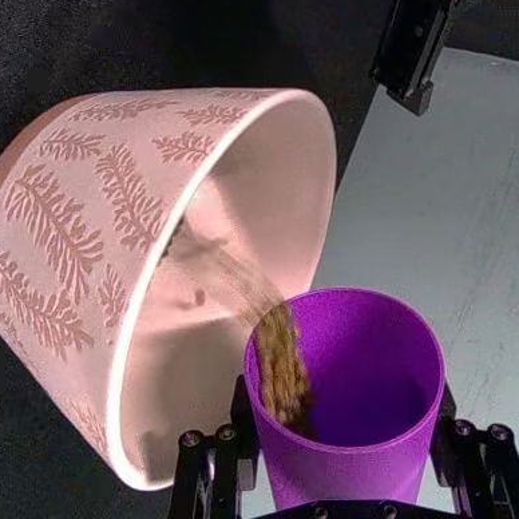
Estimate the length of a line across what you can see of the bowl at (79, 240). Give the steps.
Actual size ≈ 10.1 cm
Opposite edges: (48, 394), (236, 89)
Size in pixels = √((236 - 48)² + (394 - 89)²) = 358 px
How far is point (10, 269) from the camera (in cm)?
14.6
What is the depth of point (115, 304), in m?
0.12
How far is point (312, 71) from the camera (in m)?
0.36
